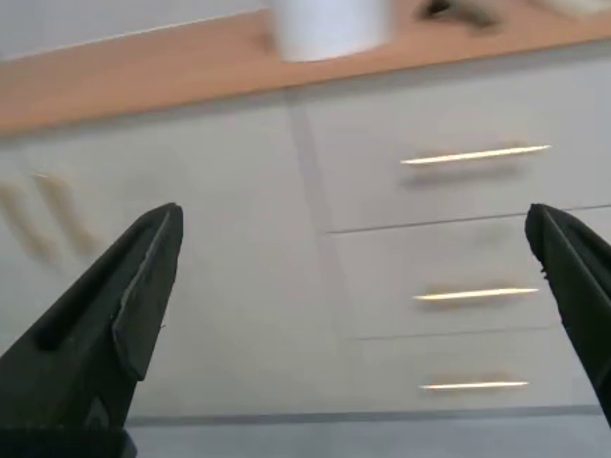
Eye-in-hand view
Comparing the drawers at 495,242 and the surface at 346,330, the more distant object is the surface at 346,330.
Looking through the camera, the surface at 367,291 is about 70 centimetres away.
Measured in 3D, the distance from the surface at 565,66 to the drawers at 495,242 is 24 centimetres.
